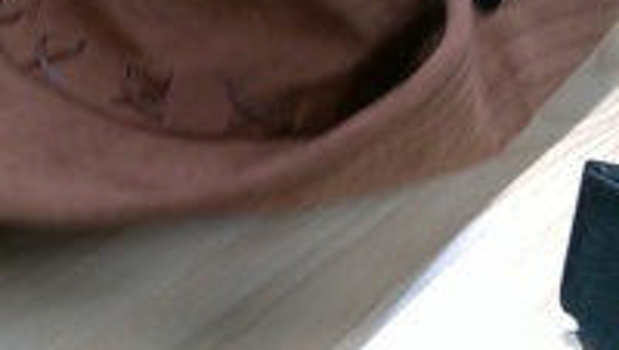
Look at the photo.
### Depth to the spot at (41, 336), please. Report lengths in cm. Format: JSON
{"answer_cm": 17.9}

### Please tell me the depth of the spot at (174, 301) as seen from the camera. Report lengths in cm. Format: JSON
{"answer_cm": 19.4}

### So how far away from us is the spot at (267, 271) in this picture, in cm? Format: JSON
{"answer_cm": 20.7}

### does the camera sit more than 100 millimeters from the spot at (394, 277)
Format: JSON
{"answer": true}

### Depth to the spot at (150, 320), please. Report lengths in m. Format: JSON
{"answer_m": 0.189}

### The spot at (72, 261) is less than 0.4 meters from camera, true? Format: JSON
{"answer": true}

